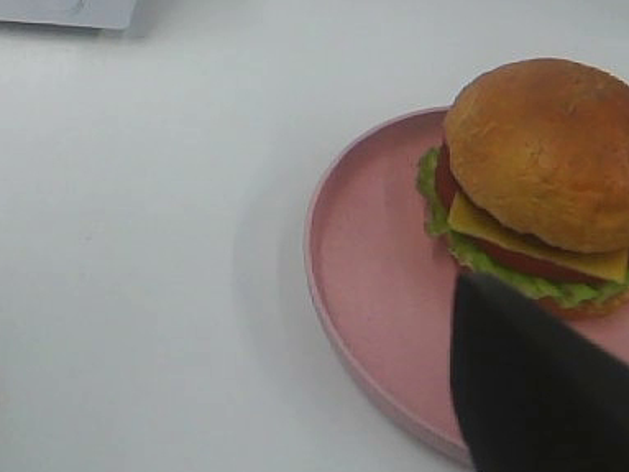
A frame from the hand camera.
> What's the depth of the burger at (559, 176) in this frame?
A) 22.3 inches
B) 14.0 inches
B
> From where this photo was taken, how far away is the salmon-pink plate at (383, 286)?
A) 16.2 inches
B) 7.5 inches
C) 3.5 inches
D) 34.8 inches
A
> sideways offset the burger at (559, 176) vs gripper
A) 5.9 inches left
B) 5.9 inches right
B
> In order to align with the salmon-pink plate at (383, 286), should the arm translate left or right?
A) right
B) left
A
